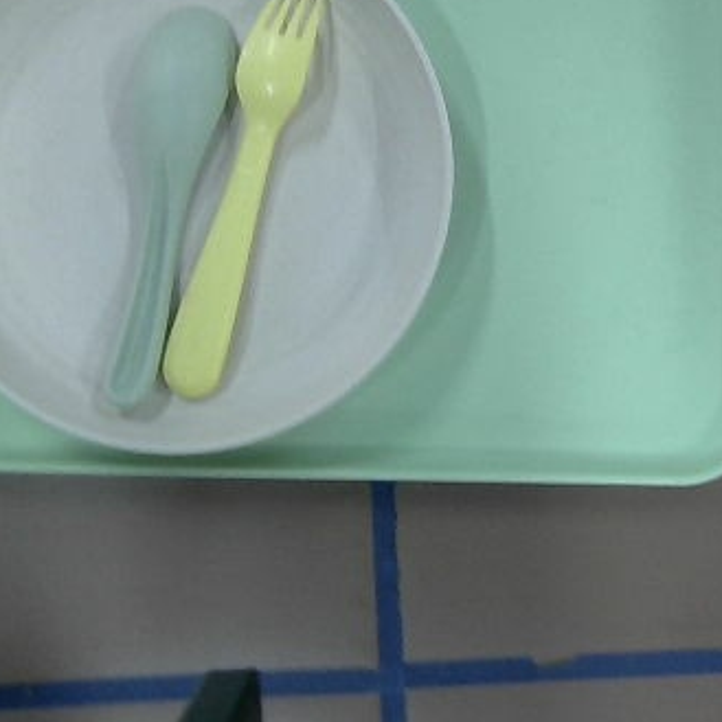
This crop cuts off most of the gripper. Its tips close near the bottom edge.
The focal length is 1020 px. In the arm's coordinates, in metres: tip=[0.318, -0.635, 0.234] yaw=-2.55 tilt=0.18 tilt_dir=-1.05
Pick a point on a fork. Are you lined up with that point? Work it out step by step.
Fork: at (273, 66)
Where the gripper would land: (520, 517)
Error right in the image ≈ -0.087 m
Error up in the image ≈ 0.169 m
Image right, in the arm's axes = (cos(yaw), sin(yaw)) = (cos(-2.55), sin(-2.55)) = (-0.830, -0.558)
Image up, in the arm's axes = (-sin(yaw), cos(yaw)) = (0.558, -0.830)
Move = error right × image right + error up × image up = -0.087 × (-0.830, -0.558) + 0.169 × (0.558, -0.830) = (0.167, -0.092) m
Goal = tip + move = (0.318, -0.635) + (0.167, -0.092) = (0.485, -0.727) m
Distance to move = √(0.167² + (-0.092)²) = 0.191 m
Lined up (within 0.02 m)? 0.191 ≥ 0.02, so no
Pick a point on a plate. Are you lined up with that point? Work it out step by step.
Plate: at (18, 218)
Where the gripper would land: (520, 517)
Error right in the image ≈ -0.187 m
Error up in the image ≈ 0.118 m
Image right, in the arm's axes = (cos(yaw), sin(yaw)) = (cos(-2.55), sin(-2.55)) = (-0.830, -0.558)
Image up, in the arm's axes = (-sin(yaw), cos(yaw)) = (0.558, -0.830)
Move = error right × image right + error up × image up = -0.187 × (-0.830, -0.558) + 0.118 × (0.558, -0.830) = (0.221, 0.006) m
Goal = tip + move = (0.318, -0.635) + (0.221, 0.006) = (0.539, -0.629) m
Distance to move = √(0.221² + 0.006²) = 0.221 m
Lined up (within 0.02 m)? 0.221 ≥ 0.02, so no
